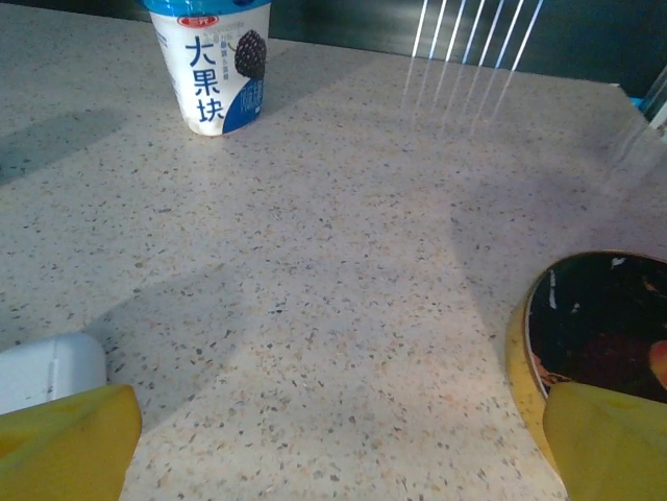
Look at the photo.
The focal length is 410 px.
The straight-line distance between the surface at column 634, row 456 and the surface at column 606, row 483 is 0.01 m.
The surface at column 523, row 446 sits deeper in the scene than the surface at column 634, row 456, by 0.11 m.
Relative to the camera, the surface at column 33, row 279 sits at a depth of 0.21 m.
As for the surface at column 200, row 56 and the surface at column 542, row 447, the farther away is the surface at column 200, row 56.
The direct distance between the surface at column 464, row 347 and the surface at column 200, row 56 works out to 0.23 m.
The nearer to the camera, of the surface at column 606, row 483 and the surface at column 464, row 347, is the surface at column 606, row 483.
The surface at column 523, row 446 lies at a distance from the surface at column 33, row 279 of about 0.25 m.
